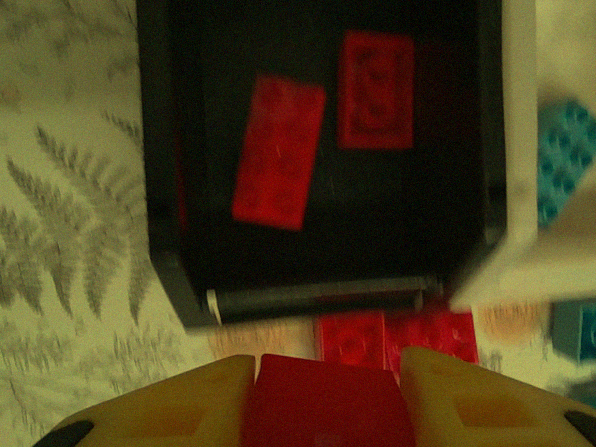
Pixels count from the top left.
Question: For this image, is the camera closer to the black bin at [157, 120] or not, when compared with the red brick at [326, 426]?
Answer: Nope

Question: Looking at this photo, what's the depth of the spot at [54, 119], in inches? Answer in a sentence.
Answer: It's 7.8 inches away.

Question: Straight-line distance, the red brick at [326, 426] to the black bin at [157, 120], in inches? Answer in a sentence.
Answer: My estimate is 3.9 inches.

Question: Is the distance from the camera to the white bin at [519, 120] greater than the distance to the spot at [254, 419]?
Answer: Yep

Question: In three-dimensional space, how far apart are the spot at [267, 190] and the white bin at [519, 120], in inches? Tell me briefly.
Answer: ~4.1 inches

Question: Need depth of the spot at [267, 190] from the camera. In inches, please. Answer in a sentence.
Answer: The spot at [267, 190] sits about 7.4 inches away.

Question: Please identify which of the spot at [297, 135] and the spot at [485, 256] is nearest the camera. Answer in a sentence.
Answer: The spot at [485, 256] is in front.

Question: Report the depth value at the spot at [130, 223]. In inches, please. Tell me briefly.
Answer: Roughly 8.1 inches from the viewpoint.

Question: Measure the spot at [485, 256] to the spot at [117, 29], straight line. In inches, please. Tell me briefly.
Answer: Close to 7.5 inches.

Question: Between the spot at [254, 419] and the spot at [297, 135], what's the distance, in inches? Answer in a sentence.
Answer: My estimate is 5.2 inches.

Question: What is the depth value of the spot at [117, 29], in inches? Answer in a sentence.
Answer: It's 7.8 inches away.

